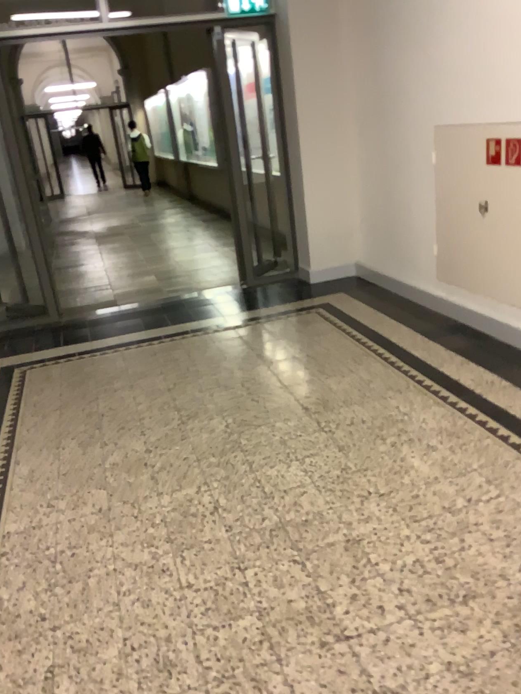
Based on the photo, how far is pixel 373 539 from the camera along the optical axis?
2217 millimetres

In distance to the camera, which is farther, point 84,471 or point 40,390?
point 40,390

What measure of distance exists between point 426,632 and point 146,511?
1184 mm

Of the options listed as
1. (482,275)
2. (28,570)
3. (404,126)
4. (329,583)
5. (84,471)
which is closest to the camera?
(329,583)

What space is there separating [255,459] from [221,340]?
1.73 metres

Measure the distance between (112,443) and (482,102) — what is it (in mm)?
2686

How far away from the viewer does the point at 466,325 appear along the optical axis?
13.6 ft

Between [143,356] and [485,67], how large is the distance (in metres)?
2.67

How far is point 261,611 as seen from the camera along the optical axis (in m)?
1.97

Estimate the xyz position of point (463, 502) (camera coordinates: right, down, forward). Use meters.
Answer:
(0.74, 0.57, 2.35)

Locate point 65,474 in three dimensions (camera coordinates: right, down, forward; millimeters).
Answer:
(-870, 570, 2920)

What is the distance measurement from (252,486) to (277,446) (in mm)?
344

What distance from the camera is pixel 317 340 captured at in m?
4.25

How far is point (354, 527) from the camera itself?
2.30m

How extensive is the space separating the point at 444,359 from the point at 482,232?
0.81 metres

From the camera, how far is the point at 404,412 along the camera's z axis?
310cm

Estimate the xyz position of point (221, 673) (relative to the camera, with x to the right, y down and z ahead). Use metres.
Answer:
(-0.11, 0.88, 1.76)

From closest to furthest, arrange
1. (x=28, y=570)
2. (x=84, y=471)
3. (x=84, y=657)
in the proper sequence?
(x=84, y=657) < (x=28, y=570) < (x=84, y=471)

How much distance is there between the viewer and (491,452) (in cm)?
265

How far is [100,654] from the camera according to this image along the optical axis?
1.88 metres

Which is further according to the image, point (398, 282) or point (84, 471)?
point (398, 282)

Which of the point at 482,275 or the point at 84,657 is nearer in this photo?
the point at 84,657

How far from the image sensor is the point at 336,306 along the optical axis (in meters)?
4.95
